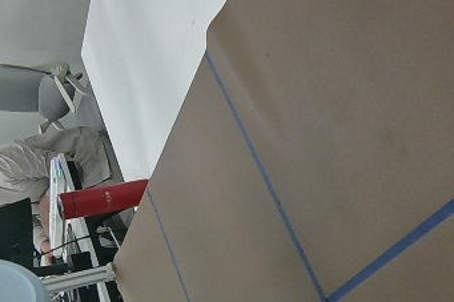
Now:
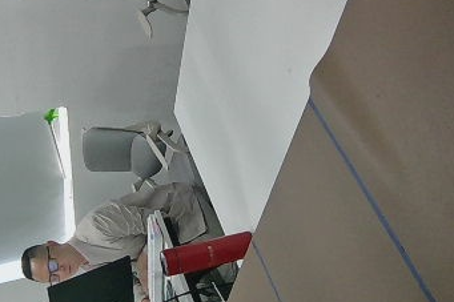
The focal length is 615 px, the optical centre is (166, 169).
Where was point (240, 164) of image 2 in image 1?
[142, 112]
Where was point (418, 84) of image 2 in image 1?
[303, 46]
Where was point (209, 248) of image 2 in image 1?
[107, 193]
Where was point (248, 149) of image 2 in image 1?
[150, 98]
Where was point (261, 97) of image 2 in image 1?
[165, 46]
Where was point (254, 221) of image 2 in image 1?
[151, 169]
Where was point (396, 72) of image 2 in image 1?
[284, 32]
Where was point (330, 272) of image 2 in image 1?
[215, 221]
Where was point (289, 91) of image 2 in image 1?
[191, 42]
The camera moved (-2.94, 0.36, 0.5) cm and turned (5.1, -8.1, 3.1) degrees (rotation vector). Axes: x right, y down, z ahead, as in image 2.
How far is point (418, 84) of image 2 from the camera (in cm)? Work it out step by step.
Same point in image 1: (303, 46)
Lens distortion: small
With the camera's turn undone = (303, 46) rotated by (-5.1, 8.1, -3.1) degrees = (389, 88)
Shift in x = 389 - 418 = -29 px
Pixels from centre = 389 - 166 = 223 px
Depth = (focal length * move right - pixels from centre * move ahead) / shift = (615 * (-2.94) - 223 * 0.5) / (-29) = (-1808.1 - 111.5) / (-29) = -1919.6 / (-29) = 66.2 cm
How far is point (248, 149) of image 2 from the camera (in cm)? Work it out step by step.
Same point in image 1: (150, 98)
Lens distortion: small
With the camera's turn undone = (150, 98) rotated by (-5.1, 8.1, -3.1) degrees = (235, 151)
Shift in x = 235 - 248 = -13 px
Pixels from centre = 235 - 166 = 69 px
Depth = (focal length * move right - pixels from centre * move ahead) / shift = (615 * (-2.94) - 69 * 0.5) / (-13) = (-1808.1 - 34.5) / (-13) = -1842.6 / (-13) = 141.7 cm
